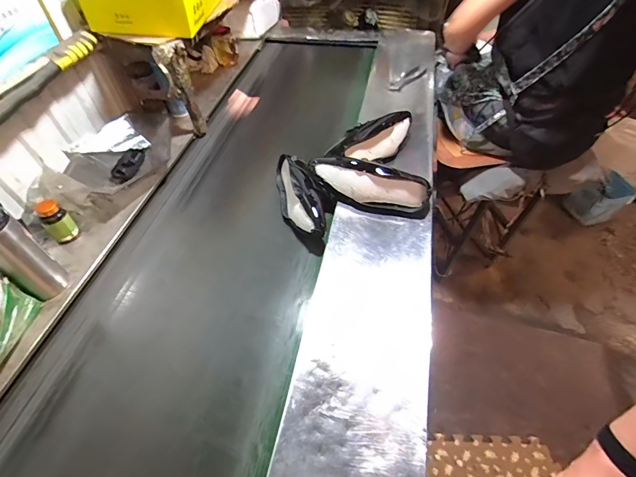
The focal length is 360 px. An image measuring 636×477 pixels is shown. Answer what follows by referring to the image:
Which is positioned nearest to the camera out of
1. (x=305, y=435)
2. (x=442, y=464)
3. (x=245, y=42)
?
(x=305, y=435)

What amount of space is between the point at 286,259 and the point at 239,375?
26.8 centimetres

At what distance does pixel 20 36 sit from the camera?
2.433 ft

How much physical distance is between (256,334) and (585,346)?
1.332 m

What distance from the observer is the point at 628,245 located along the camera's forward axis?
1474 mm

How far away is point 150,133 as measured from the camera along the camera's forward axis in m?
1.026

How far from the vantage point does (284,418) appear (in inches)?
21.98

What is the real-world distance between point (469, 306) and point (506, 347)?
20.5 centimetres

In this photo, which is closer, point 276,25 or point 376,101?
point 376,101

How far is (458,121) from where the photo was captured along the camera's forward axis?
3.532ft

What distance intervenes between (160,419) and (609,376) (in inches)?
58.92

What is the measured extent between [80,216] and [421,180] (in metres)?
0.814

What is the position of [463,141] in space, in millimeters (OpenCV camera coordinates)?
(434, -290, 1065)

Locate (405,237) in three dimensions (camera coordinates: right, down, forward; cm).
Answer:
(20.0, -0.3, 81.9)

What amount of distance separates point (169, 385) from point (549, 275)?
1.481 m

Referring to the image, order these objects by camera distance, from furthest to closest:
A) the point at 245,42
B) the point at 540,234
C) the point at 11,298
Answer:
the point at 540,234 > the point at 245,42 > the point at 11,298

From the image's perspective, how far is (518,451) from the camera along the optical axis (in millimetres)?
1181

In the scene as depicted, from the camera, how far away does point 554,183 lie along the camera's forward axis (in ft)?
3.311

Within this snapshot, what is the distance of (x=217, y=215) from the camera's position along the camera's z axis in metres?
0.921

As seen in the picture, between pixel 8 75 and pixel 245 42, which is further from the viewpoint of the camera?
pixel 245 42

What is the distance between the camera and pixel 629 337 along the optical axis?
1.348m

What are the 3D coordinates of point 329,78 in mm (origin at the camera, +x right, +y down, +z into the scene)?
(47, -661, 1475)

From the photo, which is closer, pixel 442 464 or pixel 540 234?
pixel 442 464
